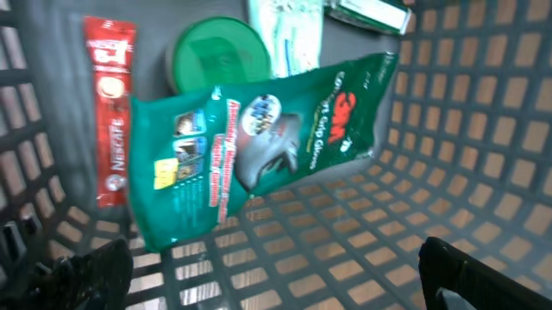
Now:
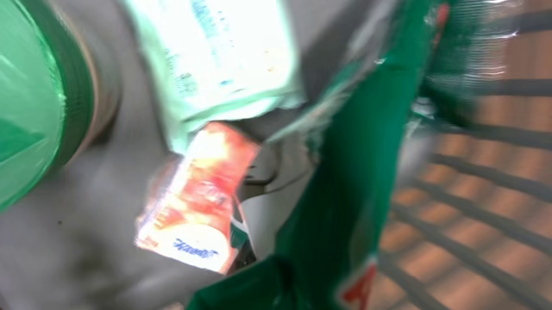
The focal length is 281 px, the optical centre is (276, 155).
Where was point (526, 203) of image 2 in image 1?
[405, 188]
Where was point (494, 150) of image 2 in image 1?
[398, 164]
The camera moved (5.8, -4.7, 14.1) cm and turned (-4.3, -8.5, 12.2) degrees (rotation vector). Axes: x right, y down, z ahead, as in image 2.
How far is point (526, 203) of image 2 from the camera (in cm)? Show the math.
Same point in image 1: (405, 188)
Lens distortion: small
Without the rotation = (405, 188) rotated by (4.3, 8.5, -12.2) degrees = (461, 134)
Parallax in y = 134 − 203 = -69 px
Pixels from centre = 134 − 155 = -21 px
Depth = (focal length × move down − pixels from centre × move ahead) / parallax = (281 × (-4.7) − (-21) × 14.1) / (-69) = (-1320.7 − (-296.1)) / (-69) = -1024.6 / (-69) = 14.8 cm
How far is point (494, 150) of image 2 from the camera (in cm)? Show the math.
Same point in image 1: (398, 164)
Lens distortion: small
Without the rotation = (398, 164) rotated by (4.3, 8.5, -12.2) degrees = (448, 110)
Parallax in x = 448 − 494 = -46 px
Pixels from centre = 448 − 276 = 172 px
Depth = (focal length × move right − pixels from centre × move ahead) / parallax = (281 × 5.8 − 172 × 14.1) / (-46) = (1629.8 − 2425.2) / (-46) = -795.4 / (-46) = 17.3 cm
